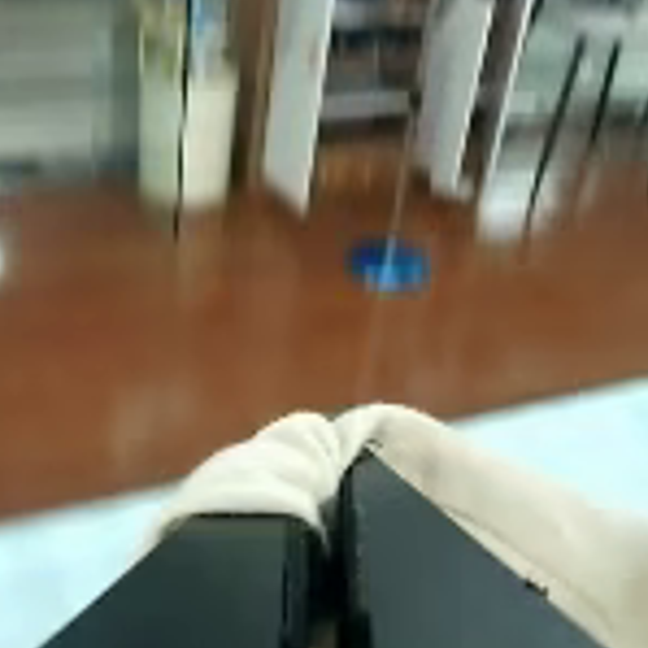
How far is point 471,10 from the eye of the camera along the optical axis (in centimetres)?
243.1

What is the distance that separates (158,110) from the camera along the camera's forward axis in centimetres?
248.2

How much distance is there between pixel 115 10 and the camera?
7.935ft

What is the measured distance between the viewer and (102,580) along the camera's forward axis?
915 millimetres

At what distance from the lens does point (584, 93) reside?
2.93 meters

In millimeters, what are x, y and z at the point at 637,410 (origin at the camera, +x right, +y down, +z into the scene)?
(369, 103, 1227)

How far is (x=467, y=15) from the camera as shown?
244.4cm

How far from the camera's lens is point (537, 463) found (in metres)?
1.12

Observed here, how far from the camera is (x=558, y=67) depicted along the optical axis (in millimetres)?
2825

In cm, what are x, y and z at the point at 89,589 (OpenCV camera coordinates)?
(-20.2, 22.9, 90.5)

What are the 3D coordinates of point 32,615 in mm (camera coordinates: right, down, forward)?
(-242, 242, 871)

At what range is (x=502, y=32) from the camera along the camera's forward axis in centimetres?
259.0
